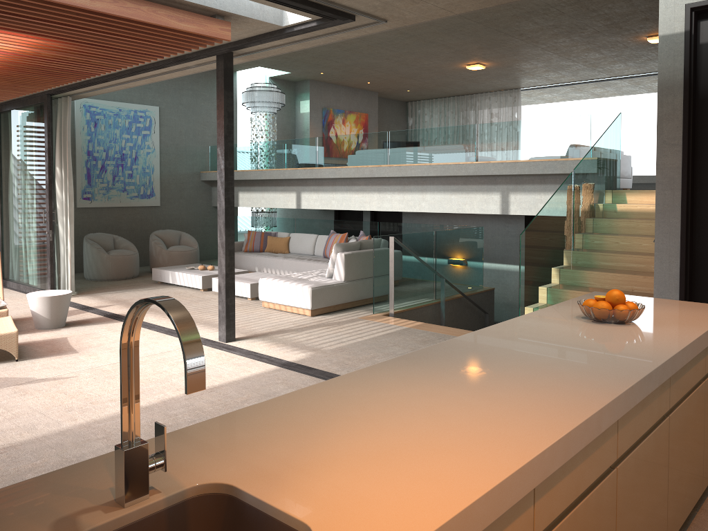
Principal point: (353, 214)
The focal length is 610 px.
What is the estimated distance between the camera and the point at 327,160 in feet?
36.6

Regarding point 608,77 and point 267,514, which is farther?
point 608,77

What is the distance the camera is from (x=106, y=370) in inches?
209

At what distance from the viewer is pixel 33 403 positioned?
4.51 meters

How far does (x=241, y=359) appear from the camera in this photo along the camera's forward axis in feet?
18.7

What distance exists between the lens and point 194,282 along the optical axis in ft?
30.9

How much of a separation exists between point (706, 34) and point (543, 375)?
3830mm

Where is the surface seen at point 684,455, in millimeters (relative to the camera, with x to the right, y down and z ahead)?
(1429, 1043, 2645)

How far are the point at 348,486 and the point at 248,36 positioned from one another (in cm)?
485

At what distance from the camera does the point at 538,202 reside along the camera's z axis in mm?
8556

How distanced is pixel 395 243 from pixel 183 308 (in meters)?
6.86

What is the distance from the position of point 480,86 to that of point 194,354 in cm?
1582

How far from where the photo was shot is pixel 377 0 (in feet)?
14.8

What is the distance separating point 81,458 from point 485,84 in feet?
46.3

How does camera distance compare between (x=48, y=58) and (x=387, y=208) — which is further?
(x=387, y=208)

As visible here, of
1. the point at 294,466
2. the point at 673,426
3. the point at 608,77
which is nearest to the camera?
the point at 294,466

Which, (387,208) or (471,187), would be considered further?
(387,208)

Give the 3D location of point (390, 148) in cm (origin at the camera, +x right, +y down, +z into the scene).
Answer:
(61, -110, 1016)

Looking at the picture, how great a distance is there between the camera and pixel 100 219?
38.6 feet

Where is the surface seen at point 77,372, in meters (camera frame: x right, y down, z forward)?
(-2.39, 1.37, 5.28)

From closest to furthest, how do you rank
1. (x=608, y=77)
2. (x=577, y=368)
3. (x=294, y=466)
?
(x=294, y=466), (x=577, y=368), (x=608, y=77)

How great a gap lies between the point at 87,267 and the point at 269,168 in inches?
151

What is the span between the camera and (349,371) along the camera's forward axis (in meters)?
5.23
